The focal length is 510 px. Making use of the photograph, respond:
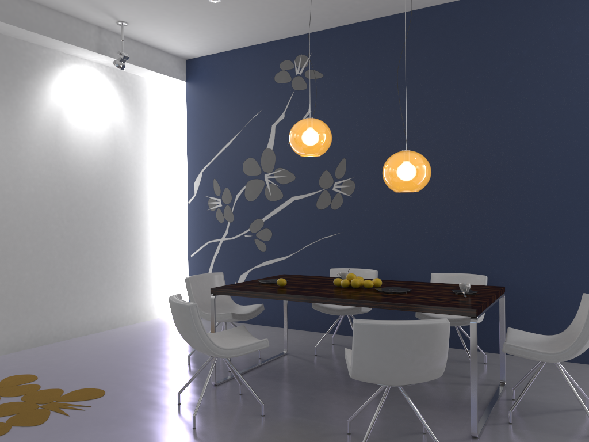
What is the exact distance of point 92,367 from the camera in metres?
4.63

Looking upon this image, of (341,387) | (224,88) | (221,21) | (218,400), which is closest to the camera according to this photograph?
(218,400)

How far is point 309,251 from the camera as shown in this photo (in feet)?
19.7

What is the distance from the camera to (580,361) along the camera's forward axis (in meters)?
4.60

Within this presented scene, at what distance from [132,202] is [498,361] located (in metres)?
4.61

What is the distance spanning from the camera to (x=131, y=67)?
6260mm

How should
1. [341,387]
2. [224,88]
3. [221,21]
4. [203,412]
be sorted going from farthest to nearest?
1. [224,88]
2. [221,21]
3. [341,387]
4. [203,412]

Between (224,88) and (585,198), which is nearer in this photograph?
(585,198)

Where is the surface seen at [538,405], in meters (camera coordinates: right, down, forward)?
(1.72, 1.30, 3.60)

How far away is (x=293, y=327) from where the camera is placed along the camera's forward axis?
20.1 feet

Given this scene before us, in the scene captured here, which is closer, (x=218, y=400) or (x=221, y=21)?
(x=218, y=400)

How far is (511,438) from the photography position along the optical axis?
3.07m

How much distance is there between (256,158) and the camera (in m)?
6.37

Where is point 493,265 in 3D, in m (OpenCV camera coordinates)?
(1.94, 0.43, 4.97)

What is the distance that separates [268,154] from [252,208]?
700mm

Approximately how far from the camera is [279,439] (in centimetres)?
309

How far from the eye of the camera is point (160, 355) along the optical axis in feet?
16.4

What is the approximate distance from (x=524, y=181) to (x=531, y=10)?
160cm

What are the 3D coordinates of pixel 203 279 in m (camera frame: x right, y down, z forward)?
(-0.88, 0.56, 4.91)

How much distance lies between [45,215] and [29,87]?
1.35 meters

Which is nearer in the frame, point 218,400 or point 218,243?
point 218,400

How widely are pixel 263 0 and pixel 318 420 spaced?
3924 millimetres

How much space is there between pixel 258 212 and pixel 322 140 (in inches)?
95.2
